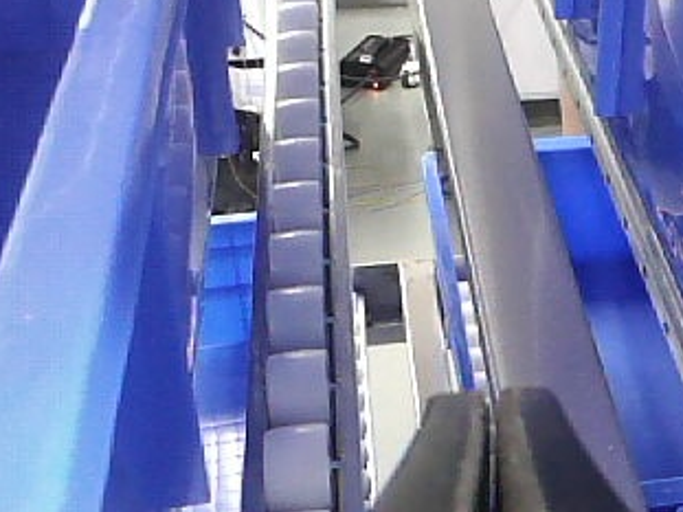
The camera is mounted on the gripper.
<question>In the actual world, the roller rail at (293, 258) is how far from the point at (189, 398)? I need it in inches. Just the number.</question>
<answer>6.4</answer>
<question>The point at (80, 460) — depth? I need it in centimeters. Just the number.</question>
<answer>15.7</answer>
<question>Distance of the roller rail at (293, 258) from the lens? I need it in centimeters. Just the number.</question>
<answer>47.7</answer>
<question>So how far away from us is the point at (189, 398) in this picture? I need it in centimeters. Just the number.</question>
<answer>32.0</answer>
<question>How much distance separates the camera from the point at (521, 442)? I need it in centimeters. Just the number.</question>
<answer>10.2</answer>
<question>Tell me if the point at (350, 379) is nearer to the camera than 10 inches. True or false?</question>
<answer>false</answer>
